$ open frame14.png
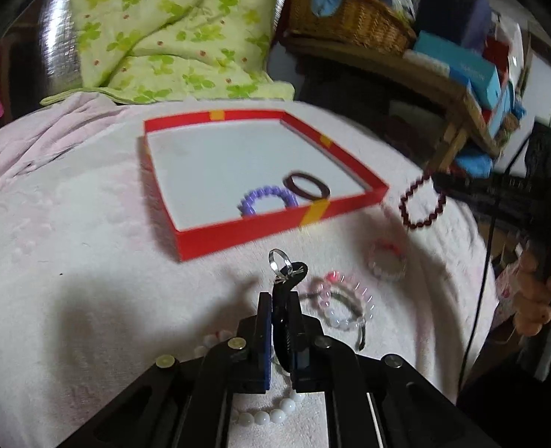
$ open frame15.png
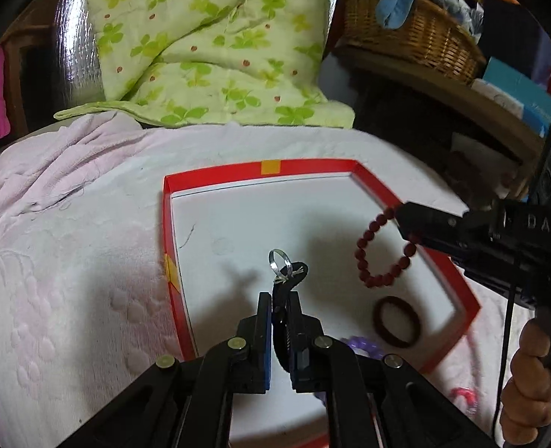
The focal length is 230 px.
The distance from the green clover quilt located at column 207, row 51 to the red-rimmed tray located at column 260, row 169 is 506 millimetres.
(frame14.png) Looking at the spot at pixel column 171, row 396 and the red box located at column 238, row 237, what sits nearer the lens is the spot at pixel column 171, row 396.
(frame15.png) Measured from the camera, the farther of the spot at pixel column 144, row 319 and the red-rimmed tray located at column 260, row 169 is the red-rimmed tray located at column 260, row 169.
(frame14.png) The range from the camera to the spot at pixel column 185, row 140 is 299 millimetres.
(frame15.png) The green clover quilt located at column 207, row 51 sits 485 millimetres from the camera.
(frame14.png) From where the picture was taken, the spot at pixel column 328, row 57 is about 638 millimetres away.
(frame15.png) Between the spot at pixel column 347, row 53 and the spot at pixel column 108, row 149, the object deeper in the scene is the spot at pixel column 347, row 53.
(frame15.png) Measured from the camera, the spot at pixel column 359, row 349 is 142 millimetres away.
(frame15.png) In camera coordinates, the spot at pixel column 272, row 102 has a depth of 554 millimetres.
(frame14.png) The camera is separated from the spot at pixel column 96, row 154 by 264 millimetres.
